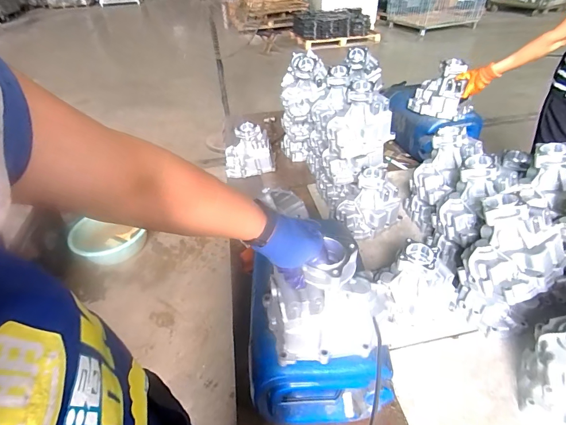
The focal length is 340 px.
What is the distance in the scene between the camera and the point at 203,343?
55.90 inches

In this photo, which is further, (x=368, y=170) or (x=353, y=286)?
(x=368, y=170)

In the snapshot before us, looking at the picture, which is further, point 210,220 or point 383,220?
point 383,220

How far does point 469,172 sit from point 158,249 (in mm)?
1539

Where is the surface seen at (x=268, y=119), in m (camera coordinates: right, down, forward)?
(-0.086, -0.549, 1.987)

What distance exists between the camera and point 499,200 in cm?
84.3

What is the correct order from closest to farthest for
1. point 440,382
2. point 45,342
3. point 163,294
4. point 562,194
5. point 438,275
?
1. point 45,342
2. point 440,382
3. point 438,275
4. point 562,194
5. point 163,294

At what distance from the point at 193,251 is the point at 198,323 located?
43.8cm

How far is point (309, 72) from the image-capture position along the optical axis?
141.3cm

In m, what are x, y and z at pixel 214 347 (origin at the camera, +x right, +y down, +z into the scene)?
(-0.283, 0.556, 1.395)

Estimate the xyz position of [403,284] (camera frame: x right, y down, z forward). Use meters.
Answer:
(0.329, 0.194, 0.918)

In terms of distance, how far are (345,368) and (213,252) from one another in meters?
1.27

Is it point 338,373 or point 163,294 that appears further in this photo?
point 163,294

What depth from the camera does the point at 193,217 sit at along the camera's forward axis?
0.36m

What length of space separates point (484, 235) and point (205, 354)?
1113mm

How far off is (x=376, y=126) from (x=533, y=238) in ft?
1.97

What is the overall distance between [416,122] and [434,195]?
0.55 meters

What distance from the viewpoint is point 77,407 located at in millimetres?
173

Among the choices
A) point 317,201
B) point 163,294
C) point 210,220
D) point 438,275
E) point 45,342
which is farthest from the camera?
point 163,294

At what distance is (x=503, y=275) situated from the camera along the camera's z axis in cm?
80.4

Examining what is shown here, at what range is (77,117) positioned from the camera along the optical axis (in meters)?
0.26

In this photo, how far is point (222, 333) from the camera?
1.43 meters

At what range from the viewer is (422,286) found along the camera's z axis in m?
0.92
